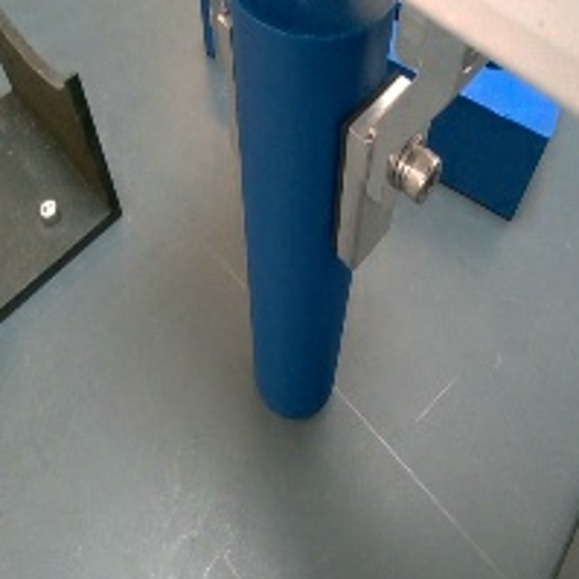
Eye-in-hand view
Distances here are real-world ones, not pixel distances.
The vector from pixel x=260, y=309 to pixel x=141, y=429 has a length of 3.3 in.
The vector from pixel x=144, y=68 to pixel x=464, y=289 has a length of 9.6 in.
The vector from pixel x=123, y=545 to pixel x=513, y=277 has a length of 8.6 in.
Along the camera's viewing axis, pixel x=464, y=289 is 9.7 in out.
The camera's distance to pixel x=426, y=231 comes out to 10.3 in.
The depth of pixel x=141, y=429 is 8.3 in.
Subtracting the depth of pixel x=513, y=277 from that of pixel x=144, y=68 gives 2.8 in.
